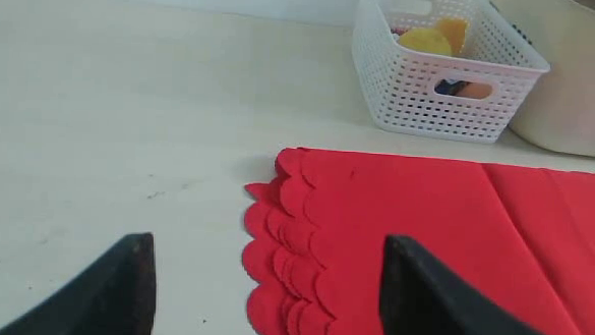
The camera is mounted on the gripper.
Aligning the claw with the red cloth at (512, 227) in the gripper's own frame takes 18.9 centimetres right and 13.3 centimetres down.
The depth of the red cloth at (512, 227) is 39.4 centimetres.
